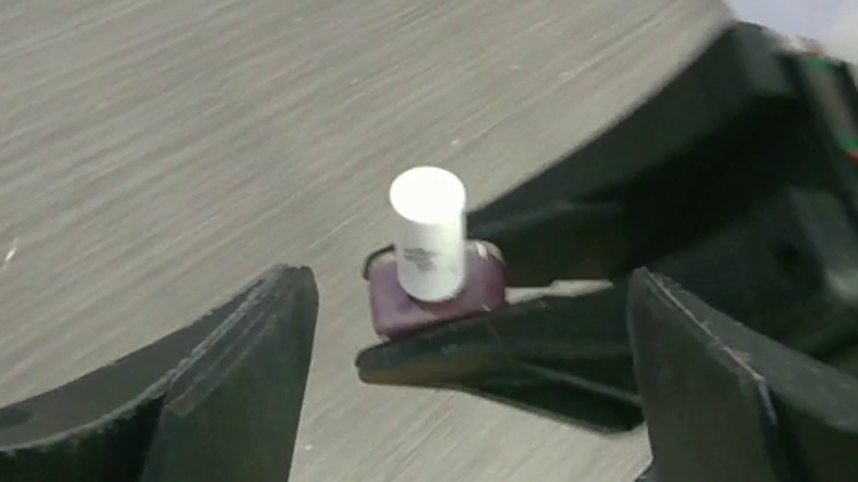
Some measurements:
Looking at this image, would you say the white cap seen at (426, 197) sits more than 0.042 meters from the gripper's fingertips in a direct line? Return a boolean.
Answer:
False
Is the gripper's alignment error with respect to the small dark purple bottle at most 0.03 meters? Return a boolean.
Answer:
True
